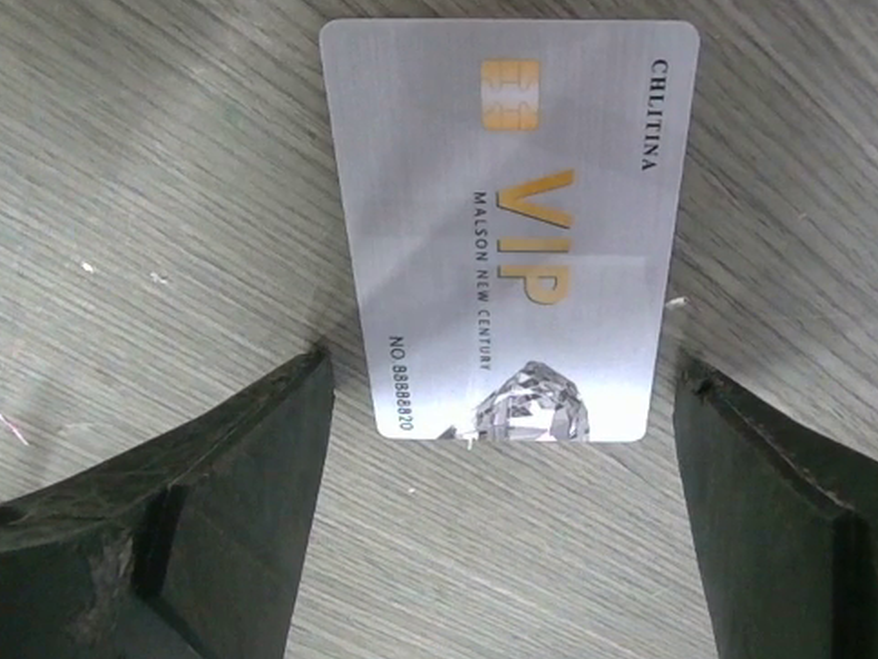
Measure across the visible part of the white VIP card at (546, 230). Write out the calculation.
Actual size ~ 5.3 cm
Edges: (349, 229), (672, 232)
Size in pixels = sqrt((672 - 349)**2 + (232 - 229)**2) = 323 px
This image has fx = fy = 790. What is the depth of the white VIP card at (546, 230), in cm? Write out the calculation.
Distance = focal length * actual size / size in pixels = 790 * 5.3 / 323 = 13.0 cm
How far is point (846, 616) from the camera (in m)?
0.073
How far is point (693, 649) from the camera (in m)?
0.208
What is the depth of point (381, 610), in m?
0.199
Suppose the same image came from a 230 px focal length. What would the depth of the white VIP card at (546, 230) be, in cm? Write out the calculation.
Distance = focal length * actual size / size in pixels = 230 * 5.3 / 323 = 3.8 cm
